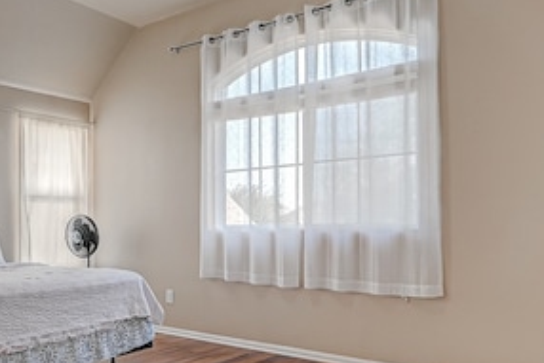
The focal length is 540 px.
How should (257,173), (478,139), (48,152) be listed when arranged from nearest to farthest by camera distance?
(478,139) < (257,173) < (48,152)

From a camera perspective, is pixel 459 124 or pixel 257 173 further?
pixel 257 173

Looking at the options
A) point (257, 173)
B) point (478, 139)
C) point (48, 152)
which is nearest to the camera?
point (478, 139)

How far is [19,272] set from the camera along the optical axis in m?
3.42

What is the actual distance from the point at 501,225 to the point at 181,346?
97.7 inches

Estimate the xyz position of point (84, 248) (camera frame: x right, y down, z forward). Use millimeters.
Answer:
(-1737, 613, 4792)

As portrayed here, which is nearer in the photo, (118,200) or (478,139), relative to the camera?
(478,139)

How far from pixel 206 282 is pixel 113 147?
5.77 ft

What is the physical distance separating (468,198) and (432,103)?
627 mm

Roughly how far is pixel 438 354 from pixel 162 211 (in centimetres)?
252

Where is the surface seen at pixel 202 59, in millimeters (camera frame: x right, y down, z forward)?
(-616, -1040, 4591)

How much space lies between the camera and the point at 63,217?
5215mm

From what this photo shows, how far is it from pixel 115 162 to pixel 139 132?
452 millimetres

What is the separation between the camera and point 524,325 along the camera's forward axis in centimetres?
344

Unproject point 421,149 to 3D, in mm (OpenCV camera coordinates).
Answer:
(903, -208, 3670)

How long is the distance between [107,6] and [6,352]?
317 centimetres

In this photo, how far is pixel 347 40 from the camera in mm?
3957

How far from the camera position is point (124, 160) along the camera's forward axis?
526 cm

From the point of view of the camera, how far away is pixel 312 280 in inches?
160

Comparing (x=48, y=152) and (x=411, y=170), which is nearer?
(x=411, y=170)

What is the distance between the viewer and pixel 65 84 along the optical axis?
5.17 metres

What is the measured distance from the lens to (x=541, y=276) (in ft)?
11.2

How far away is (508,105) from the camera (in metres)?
3.52
